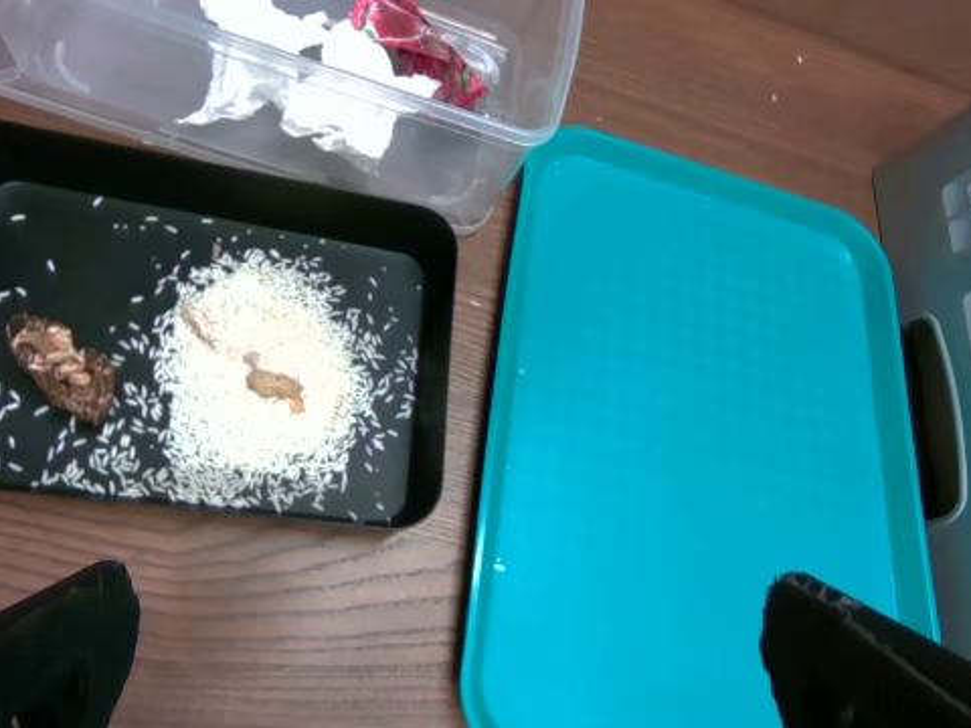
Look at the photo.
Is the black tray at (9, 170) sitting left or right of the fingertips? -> The black tray at (9, 170)? left.
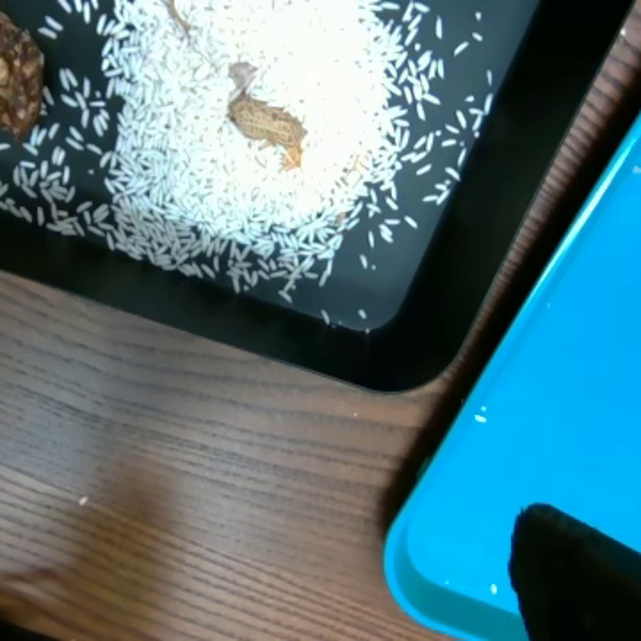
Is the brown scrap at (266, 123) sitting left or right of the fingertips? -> The brown scrap at (266, 123)? right.
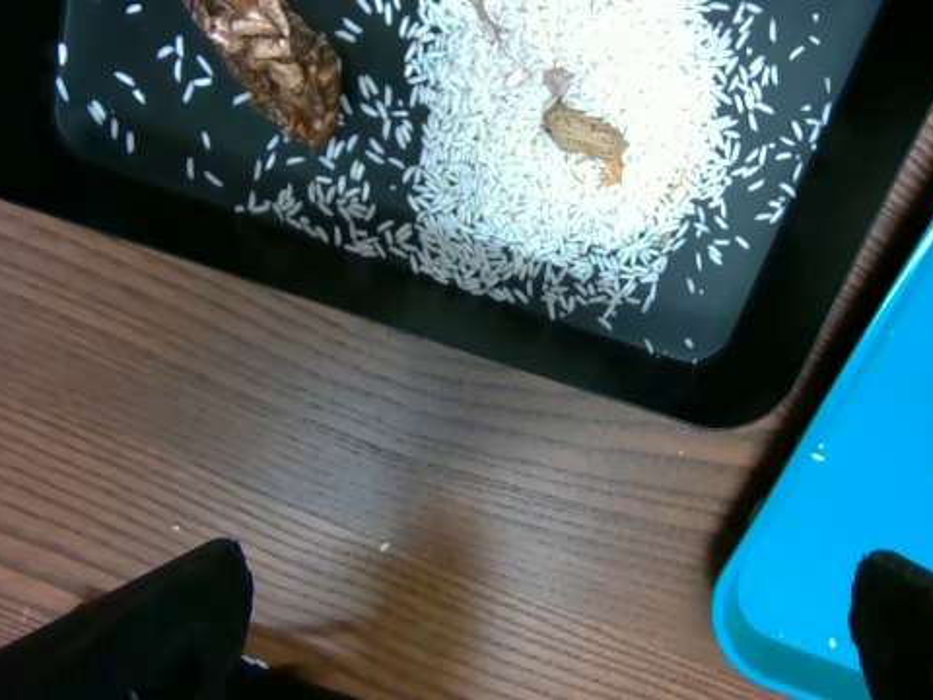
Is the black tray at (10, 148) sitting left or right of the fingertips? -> The black tray at (10, 148)? left.
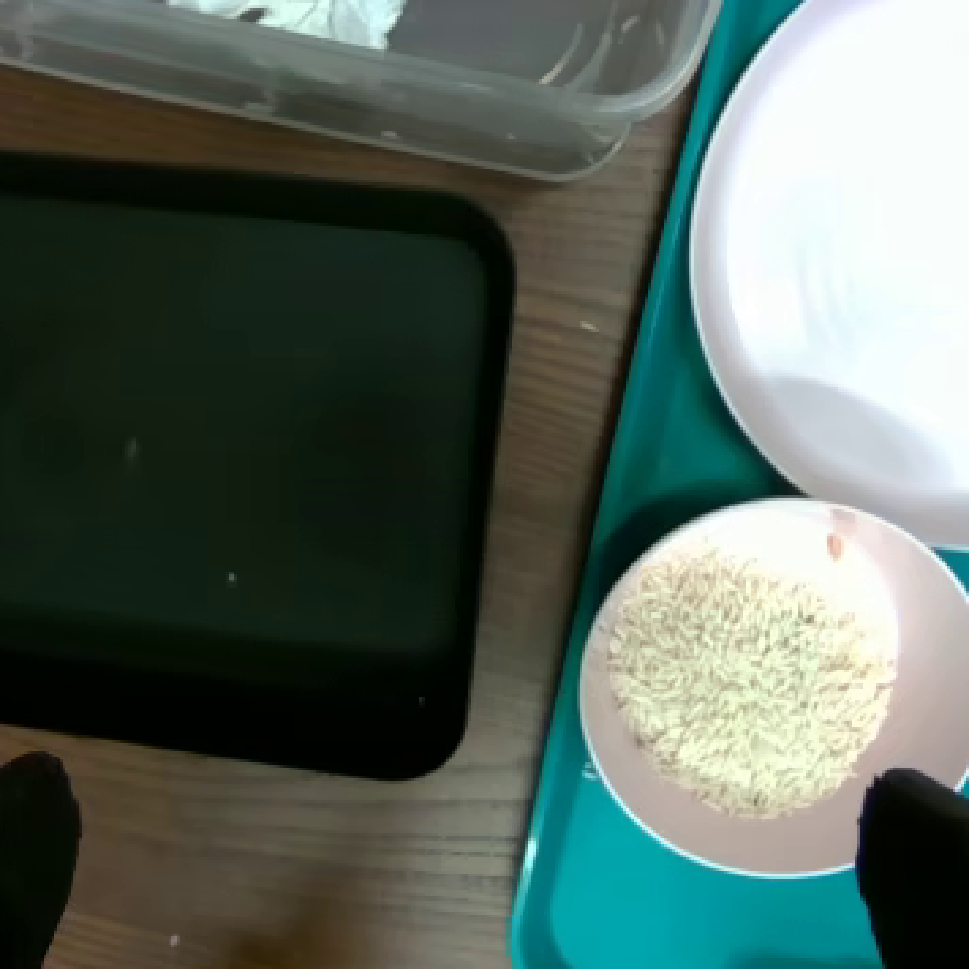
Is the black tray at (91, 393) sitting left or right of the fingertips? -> The black tray at (91, 393)? left.
